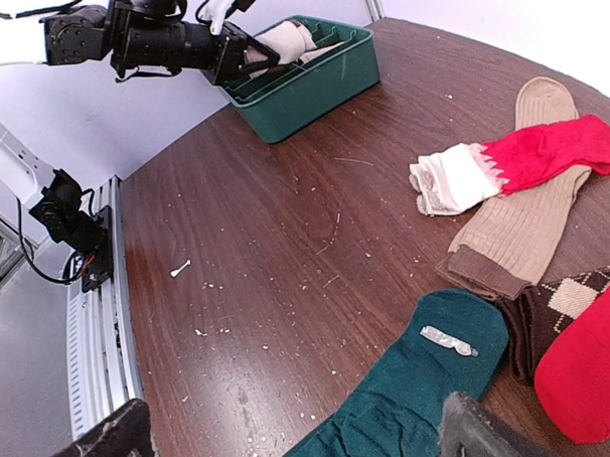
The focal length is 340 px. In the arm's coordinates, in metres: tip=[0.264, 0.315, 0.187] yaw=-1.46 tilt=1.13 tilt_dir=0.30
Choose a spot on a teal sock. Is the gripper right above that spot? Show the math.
Teal sock: pixel (380, 438)
Going straight down, the gripper lands at: (380, 447)
Offset right in the picture: about 0.001 m
Offset up in the picture: about 0.007 m
Picture right, in the arm's axes = (cos(yaw), sin(yaw)) = (cos(-1.46), sin(-1.46)) = (0.111, -0.994)
Picture up, in the arm's axes = (-sin(yaw), cos(yaw)) = (0.994, 0.111)
Move = offset right * picture right + offset up * picture up = 0.001 * (0.111, -0.994) + 0.007 * (0.994, 0.111) = (0.007, 0.000) m
Target = tip + move = (0.264, 0.315) + (0.007, 0.000) = (0.271, 0.315) m
Length of the move = sqrt(0.007^2 + 0.000^2) = 0.007 m
Lined up (within 0.02 m)? 0.007 < 0.02, so yes
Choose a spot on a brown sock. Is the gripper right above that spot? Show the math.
Brown sock: pixel (510, 239)
Going straight down, the gripper lands at: (380, 447)
Offset right in the picture: about 0.141 m
Offset up in the picture: about 0.146 m
Picture right, in the arm's axes = (cos(yaw), sin(yaw)) = (cos(-1.46), sin(-1.46)) = (0.111, -0.994)
Picture up, in the arm's axes = (-sin(yaw), cos(yaw)) = (0.994, 0.111)
Move = offset right * picture right + offset up * picture up = 0.141 * (0.111, -0.994) + 0.146 * (0.994, 0.111) = (0.161, -0.124) m
Target = tip + move = (0.264, 0.315) + (0.161, -0.124) = (0.425, 0.191) m
Length of the move = sqrt(0.161^2 + (-0.124)^2) = 0.203 m
Lined up (within 0.02 m)? 0.203 >= 0.02, so no
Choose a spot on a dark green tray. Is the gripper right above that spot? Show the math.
Dark green tray: pixel (280, 105)
Going straight down, the gripper lands at: (380, 447)
Offset right in the picture: about -0.059 m
Offset up in the picture: about 0.405 m
Picture right, in the arm's axes = (cos(yaw), sin(yaw)) = (cos(-1.46), sin(-1.46)) = (0.111, -0.994)
Picture up, in the arm's axes = (-sin(yaw), cos(yaw)) = (0.994, 0.111)
Move = offset right * picture right + offset up * picture up = -0.059 * (0.111, -0.994) + 0.405 * (0.994, 0.111) = (0.396, 0.104) m
Target = tip + move = (0.264, 0.315) + (0.396, 0.104) = (0.660, 0.419) m
Length of the move = sqrt(0.396^2 + 0.104^2) = 0.409 m
Lined up (within 0.02 m)? 0.409 >= 0.02, so no
